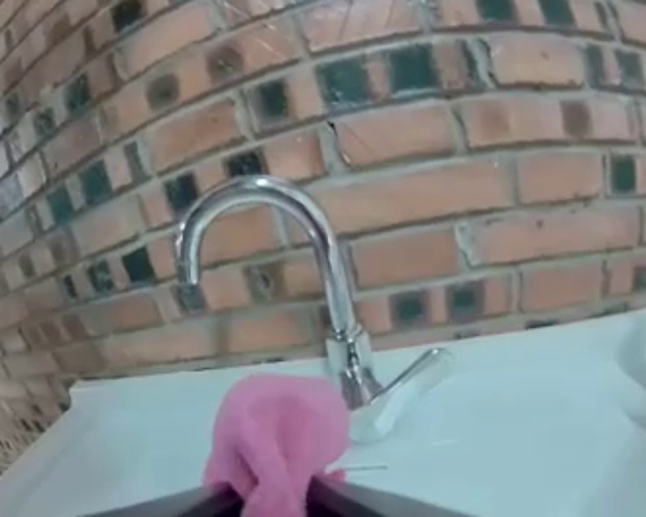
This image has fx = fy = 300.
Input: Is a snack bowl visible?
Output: No.
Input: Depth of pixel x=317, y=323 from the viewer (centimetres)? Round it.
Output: 35
